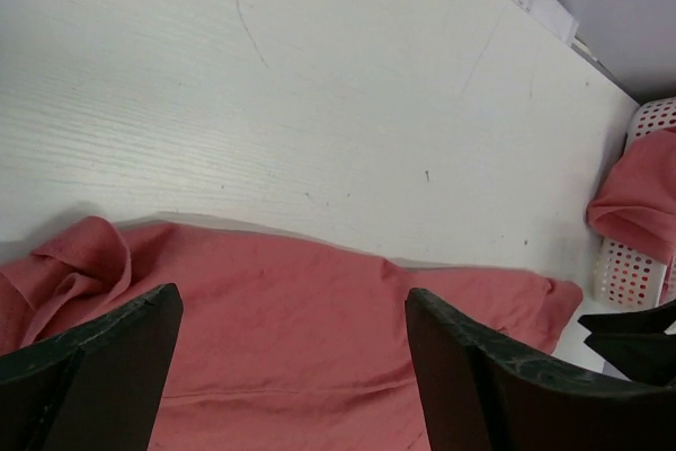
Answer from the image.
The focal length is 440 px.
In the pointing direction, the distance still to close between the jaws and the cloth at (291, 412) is 0.03 m.
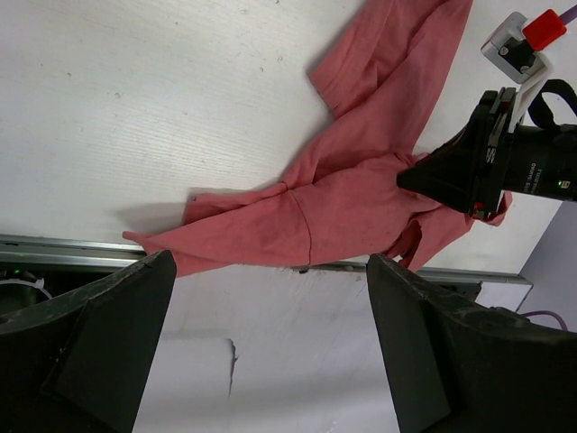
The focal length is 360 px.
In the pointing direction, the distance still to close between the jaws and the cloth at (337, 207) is 0.15 m.
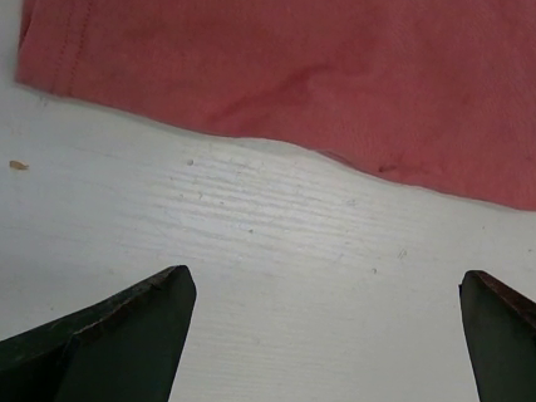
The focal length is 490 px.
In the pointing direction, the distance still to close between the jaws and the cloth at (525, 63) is 0.16 m.
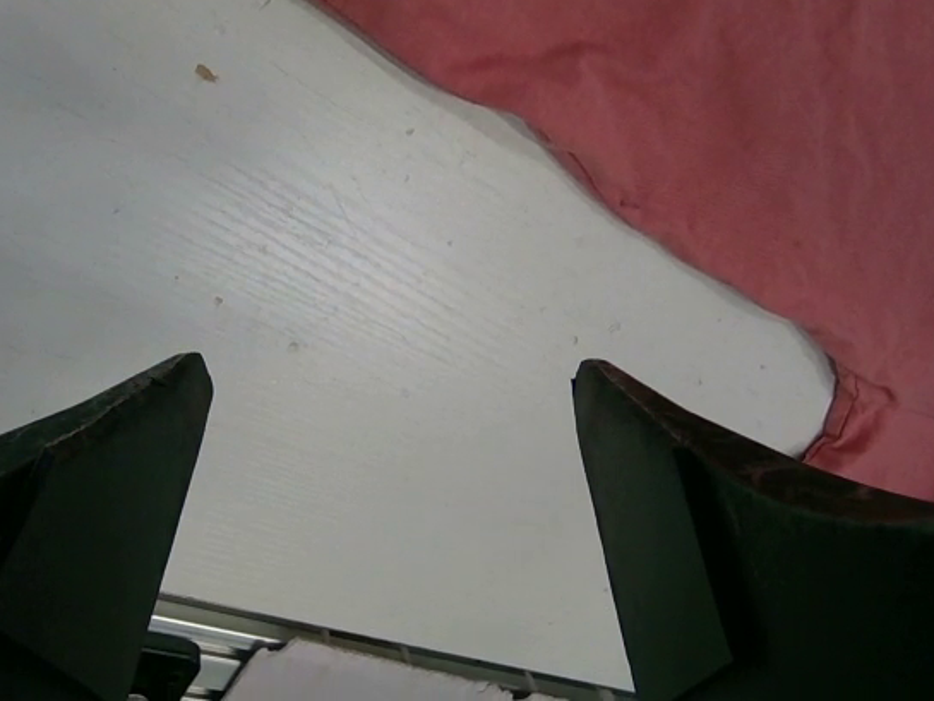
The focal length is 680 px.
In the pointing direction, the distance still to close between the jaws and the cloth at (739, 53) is 0.16 m.
